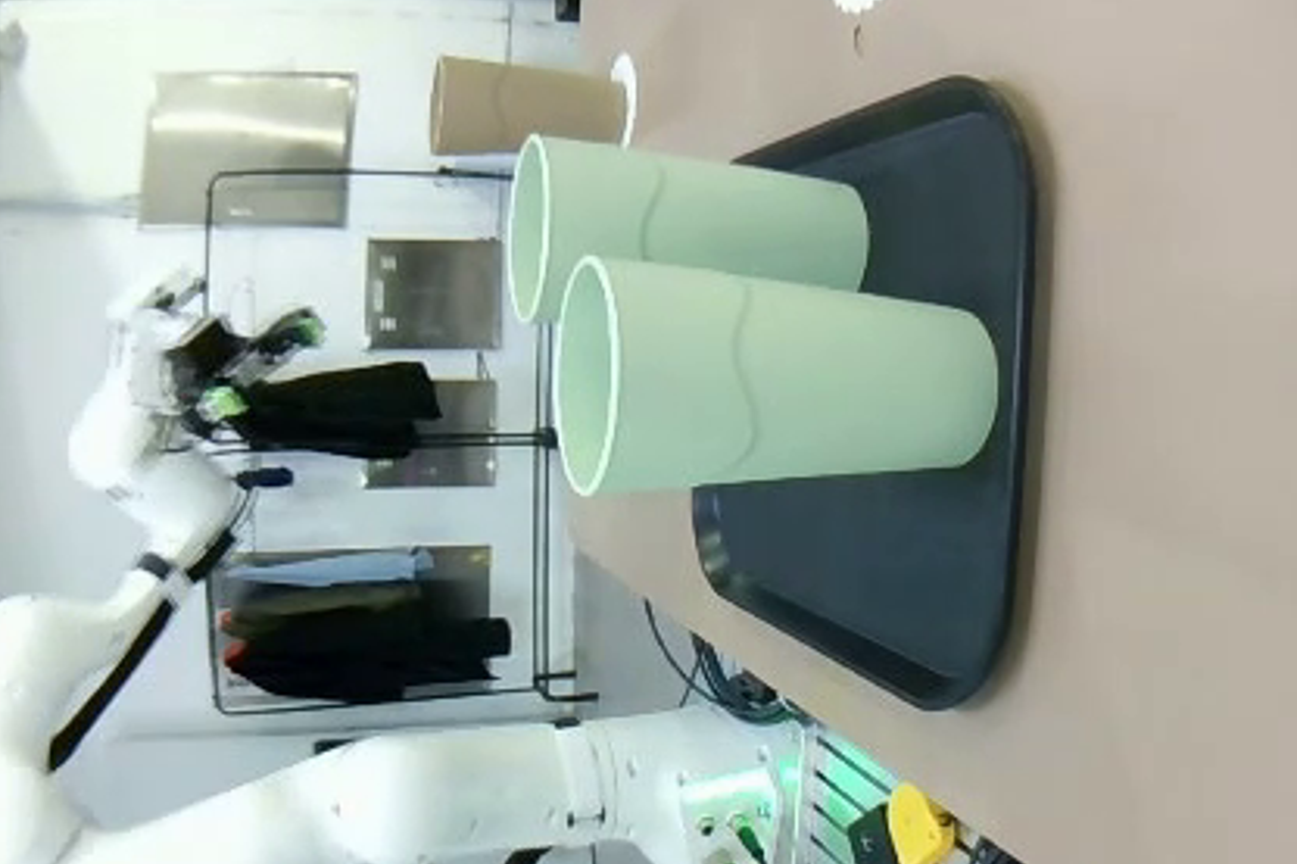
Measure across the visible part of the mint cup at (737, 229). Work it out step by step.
Real size ≈ 17.1 cm
Endpoints: (509, 229), (865, 229)
Size in the image = 865 − 509 = 356 px
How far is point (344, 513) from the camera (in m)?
3.925
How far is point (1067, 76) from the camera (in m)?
0.376
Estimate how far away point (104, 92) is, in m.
3.450
